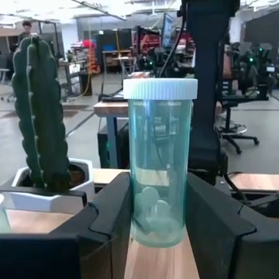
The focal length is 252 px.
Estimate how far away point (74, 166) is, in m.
0.460
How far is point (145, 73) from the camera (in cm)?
201.8
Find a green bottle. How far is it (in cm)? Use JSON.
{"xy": [158, 159], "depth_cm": 9.0}
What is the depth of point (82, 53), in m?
5.156
